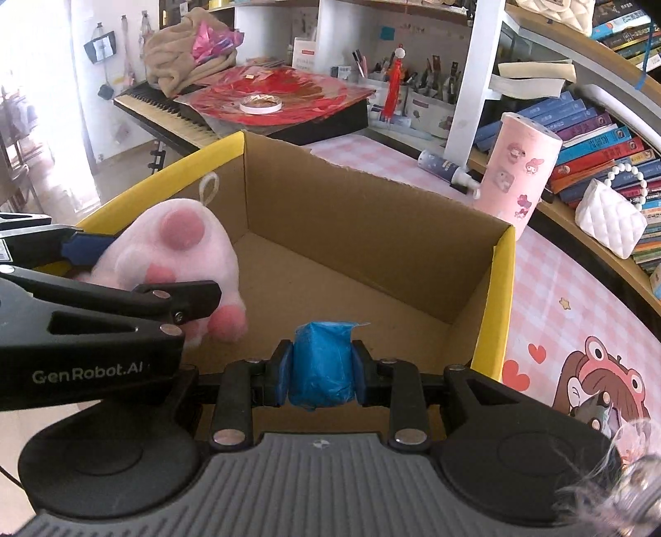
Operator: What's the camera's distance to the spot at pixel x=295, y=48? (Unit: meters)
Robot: Estimated at 0.683 meters.
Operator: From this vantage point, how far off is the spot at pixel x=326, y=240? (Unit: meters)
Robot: 0.277 meters or so.
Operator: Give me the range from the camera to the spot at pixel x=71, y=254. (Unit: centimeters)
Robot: I'd estimate 12.5 centimeters.
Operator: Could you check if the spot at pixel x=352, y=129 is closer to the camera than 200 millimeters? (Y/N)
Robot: N.
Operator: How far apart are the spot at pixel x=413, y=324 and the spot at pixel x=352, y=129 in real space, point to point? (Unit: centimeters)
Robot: Estimated: 46.7 centimeters.
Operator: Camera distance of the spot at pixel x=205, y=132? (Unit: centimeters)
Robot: About 50.8 centimeters from the camera.
